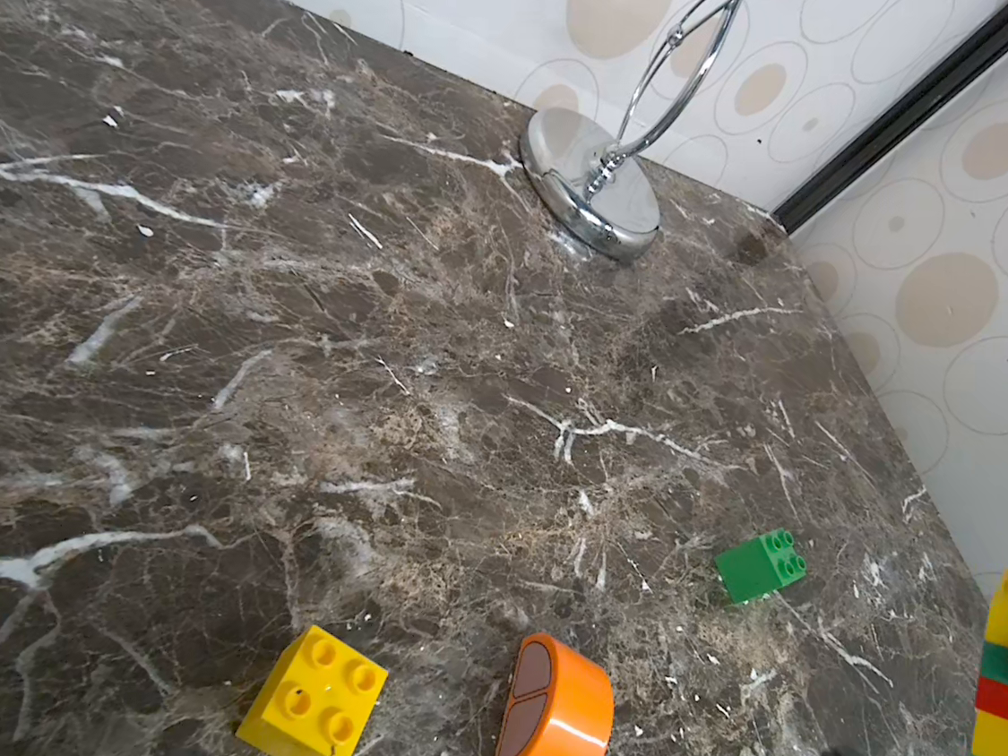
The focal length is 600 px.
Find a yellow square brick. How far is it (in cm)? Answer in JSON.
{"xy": [313, 700], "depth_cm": 19.3}
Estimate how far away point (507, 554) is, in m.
0.31
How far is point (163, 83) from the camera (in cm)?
32.4
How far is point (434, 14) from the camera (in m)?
0.49
